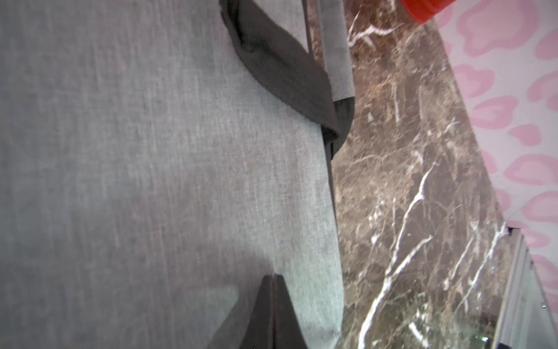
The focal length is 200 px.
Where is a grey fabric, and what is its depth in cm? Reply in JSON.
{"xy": [334, 37], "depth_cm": 15.7}
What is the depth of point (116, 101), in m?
0.07
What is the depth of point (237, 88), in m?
0.09
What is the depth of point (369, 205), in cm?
17.4
